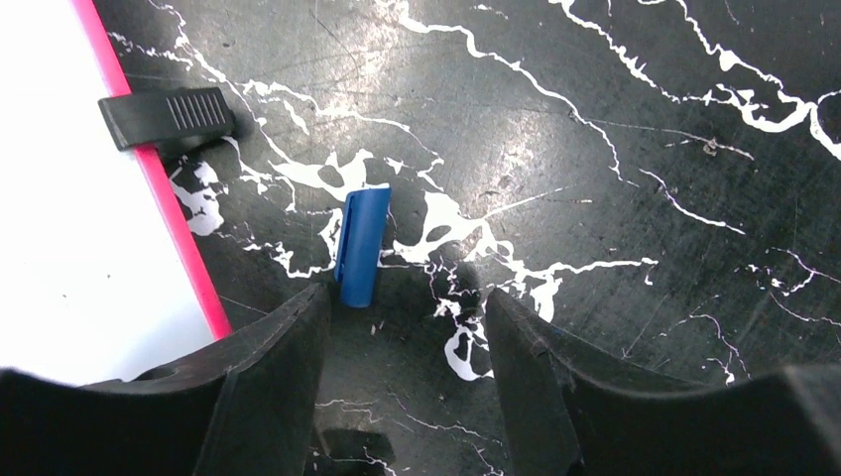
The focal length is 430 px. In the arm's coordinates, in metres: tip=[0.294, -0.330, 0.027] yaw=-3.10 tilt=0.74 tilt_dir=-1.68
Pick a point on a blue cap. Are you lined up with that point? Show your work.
Blue cap: pixel (366, 202)
Spot straight below the gripper: (403, 286)
Offset right in the picture ≈ -0.013 m
Offset up in the picture ≈ 0.032 m
Picture right, in the arm's axes = (cos(yaw), sin(yaw)) = (cos(-3.10), sin(-3.10)) = (-0.999, -0.042)
Picture up, in the arm's axes = (-sin(yaw), cos(yaw)) = (0.042, -0.999)
Move = offset right × picture right + offset up × picture up = -0.013 × (-0.999, -0.042) + 0.032 × (0.042, -0.999) = (0.014, -0.031) m
Target = tip + move = (0.294, -0.330) + (0.014, -0.031) = (0.308, -0.361) m
Distance to move = √(0.014² + (-0.031)²) = 0.034 m
Lined up (within 0.02 m)? 0.034 ≥ 0.02, so no
